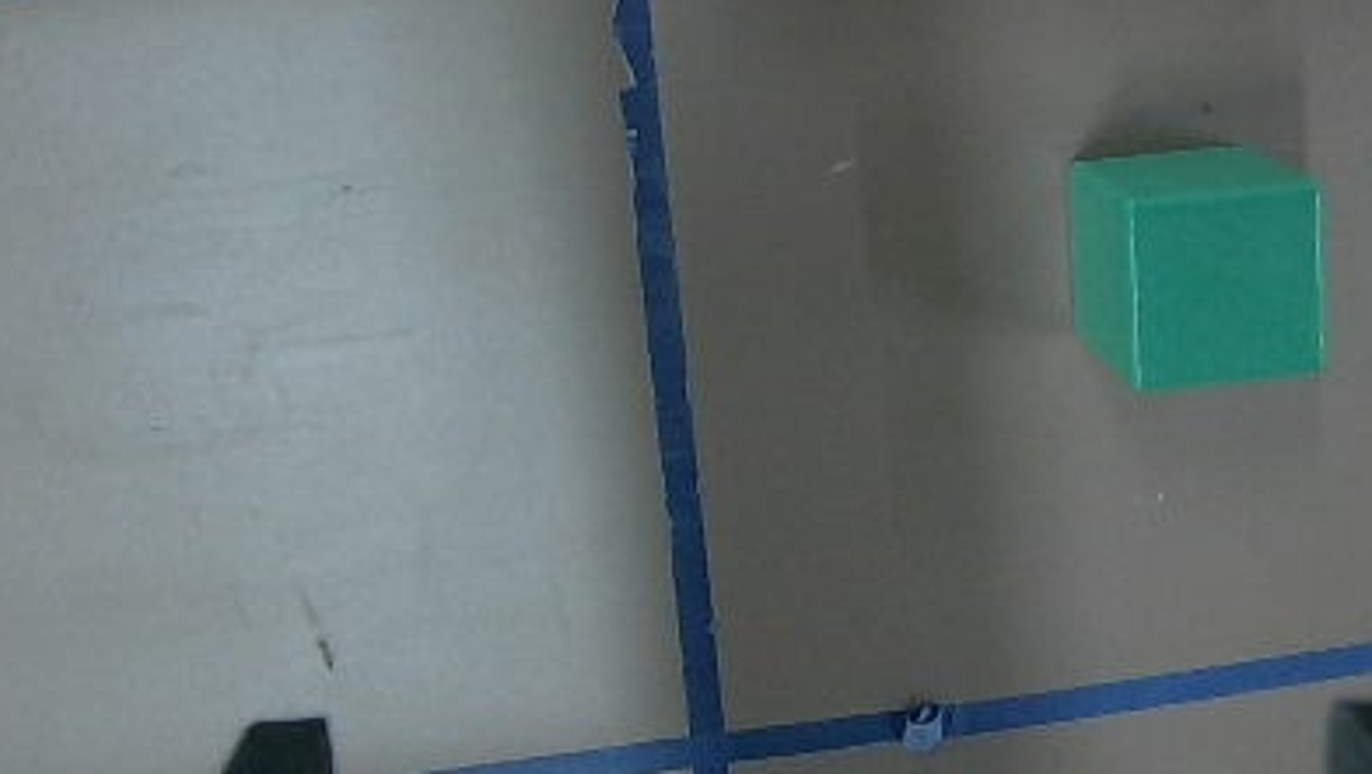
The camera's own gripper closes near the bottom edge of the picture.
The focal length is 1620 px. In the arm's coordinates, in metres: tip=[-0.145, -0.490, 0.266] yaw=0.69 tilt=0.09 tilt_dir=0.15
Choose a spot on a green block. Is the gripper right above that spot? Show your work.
Green block: pixel (1198, 288)
Spot straight below the gripper: (666, 214)
Offset right in the image ≈ 0.128 m
Offset up in the image ≈ -0.013 m
Image right, in the arm's axes = (cos(yaw), sin(yaw)) = (cos(0.69), sin(0.69)) = (0.771, 0.637)
Image up, in the arm's axes = (-sin(yaw), cos(yaw)) = (-0.637, 0.771)
Move = offset right × image right + offset up × image up = 0.128 × (0.771, 0.637) + (-0.013) × (-0.637, 0.771) = (0.107, 0.072) m
Target = tip + move = (-0.145, -0.490) + (0.107, 0.072) = (-0.038, -0.418) m
Distance to move = √(0.107² + 0.072²) = 0.129 m
Lined up (within 0.02 m)? 0.129 ≥ 0.02, so no
